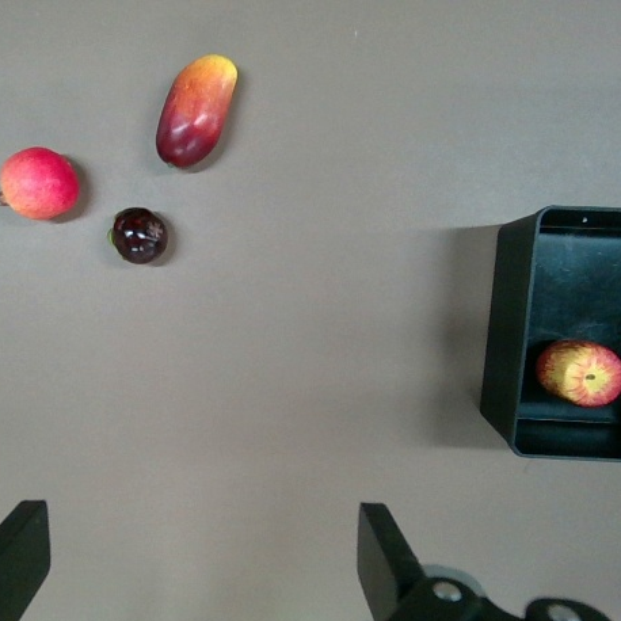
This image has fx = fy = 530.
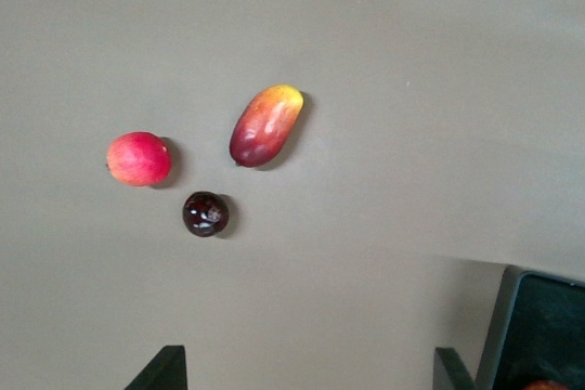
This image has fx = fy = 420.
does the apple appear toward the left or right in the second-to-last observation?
right
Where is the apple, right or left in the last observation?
left
